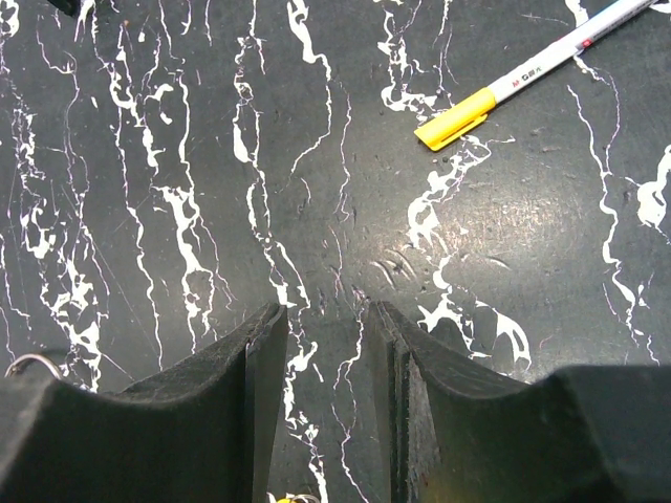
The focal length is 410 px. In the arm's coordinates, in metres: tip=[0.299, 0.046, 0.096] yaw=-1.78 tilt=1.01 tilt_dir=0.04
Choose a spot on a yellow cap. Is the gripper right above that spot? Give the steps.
Yellow cap: at (459, 117)
Where the gripper would land: (373, 298)
Gap right in the picture ≈ 0.049 m
Gap up in the picture ≈ 0.092 m
Picture right, in the arm's axes = (cos(yaw), sin(yaw)) = (cos(-1.78), sin(-1.78)) = (-0.208, -0.978)
Picture up, in the arm's axes = (-sin(yaw), cos(yaw)) = (0.978, -0.208)
Move = gap right × picture right + gap up × picture up = 0.049 × (-0.208, -0.978) + 0.092 × (0.978, -0.208) = (0.080, -0.067) m
Target = tip + move = (0.299, 0.046) + (0.080, -0.067) = (0.379, -0.021) m
Distance to move = √(0.080² + (-0.067)²) = 0.104 m
Lined up (within 0.02 m)? 0.104 ≥ 0.02, so no
